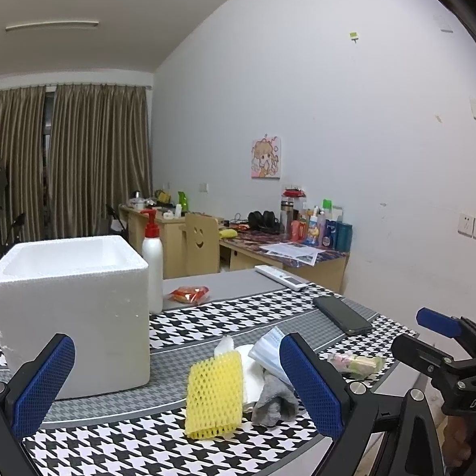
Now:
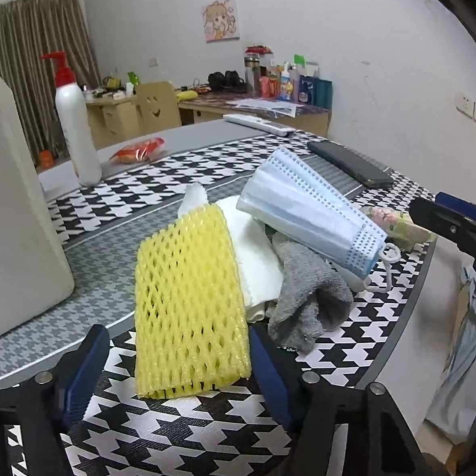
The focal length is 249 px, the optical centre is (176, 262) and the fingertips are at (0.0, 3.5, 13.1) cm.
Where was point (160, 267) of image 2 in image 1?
[204, 379]
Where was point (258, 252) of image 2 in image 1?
[255, 378]
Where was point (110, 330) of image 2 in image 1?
[169, 406]
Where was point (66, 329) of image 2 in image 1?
[143, 401]
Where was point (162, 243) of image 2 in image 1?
[206, 367]
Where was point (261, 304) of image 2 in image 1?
[252, 403]
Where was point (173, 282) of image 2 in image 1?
[210, 387]
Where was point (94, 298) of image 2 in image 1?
[160, 389]
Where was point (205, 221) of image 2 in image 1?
[231, 359]
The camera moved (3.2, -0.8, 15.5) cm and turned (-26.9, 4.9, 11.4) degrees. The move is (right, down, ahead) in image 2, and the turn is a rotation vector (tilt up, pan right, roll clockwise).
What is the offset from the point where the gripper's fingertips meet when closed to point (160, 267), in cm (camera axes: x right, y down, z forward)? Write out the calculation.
Match in image 1: (204, 379)
Lens distortion: too large to triangulate
Depth by eye ≈ 14.8 cm
Right of the camera = (x - centre x) * depth / focal length = (160 - 176) * 14.8 / 249 = -1.0 cm
Down from the camera = (y - centre y) * depth / focal length = (267 - 262) * 14.8 / 249 = 0.3 cm
Offset = (right, down, depth) - fingertips = (-1.0, 0.3, 14.8) - (0.0, 3.5, 13.1) = (-1.0, -3.2, 1.7) cm
If I closed now, would that point be between the fingertips? no
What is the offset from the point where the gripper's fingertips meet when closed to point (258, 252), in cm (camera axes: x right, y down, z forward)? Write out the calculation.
Match in image 1: (255, 378)
Lens distortion: too large to triangulate
Depth by eye ≈ 15.6 cm
Right of the camera ≈ 5.4 cm
Down from the camera ≈ -0.7 cm
Offset = (right, down, depth) - fingertips = (5.4, -0.7, 15.6) - (0.0, 3.5, 13.1) = (5.4, -4.2, 2.5) cm
If I closed now, would that point be between the fingertips? no
